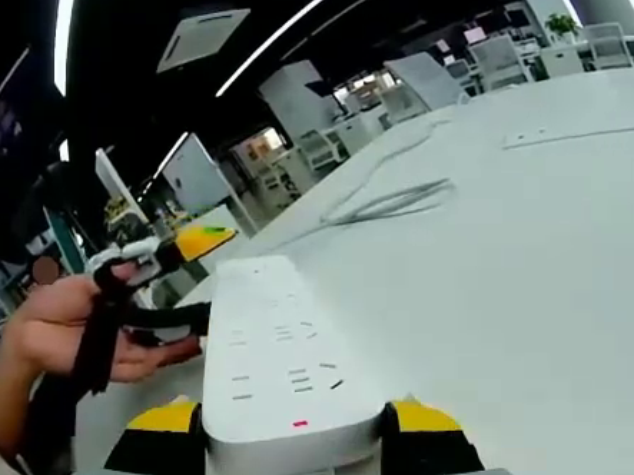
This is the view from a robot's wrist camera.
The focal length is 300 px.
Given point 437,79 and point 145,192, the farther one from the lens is point 145,192.
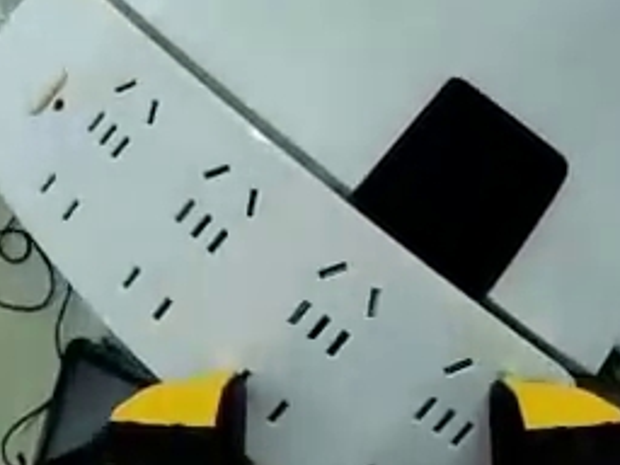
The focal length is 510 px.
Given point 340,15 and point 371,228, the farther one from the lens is point 340,15.
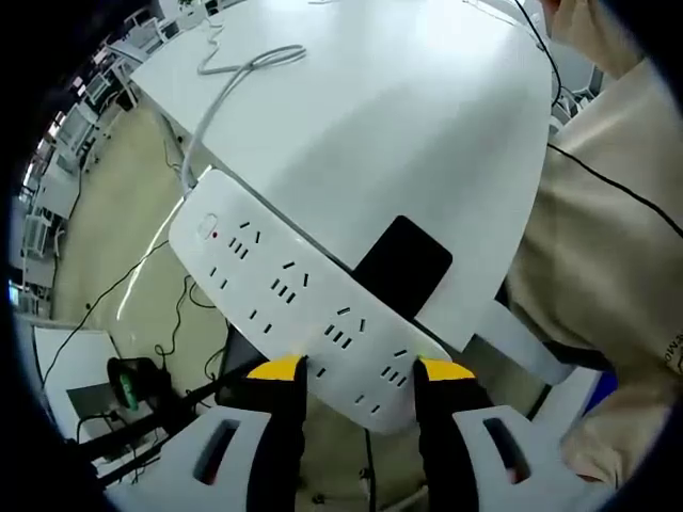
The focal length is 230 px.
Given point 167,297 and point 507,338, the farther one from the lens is point 167,297.
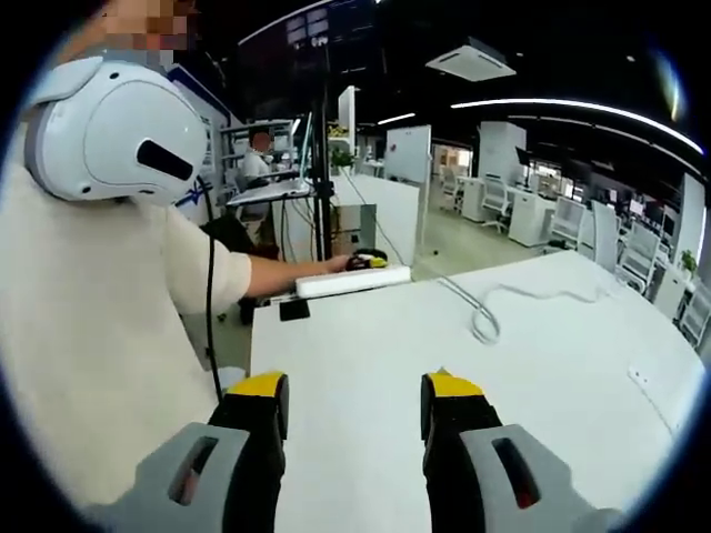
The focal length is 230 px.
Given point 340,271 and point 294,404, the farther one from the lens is point 340,271.
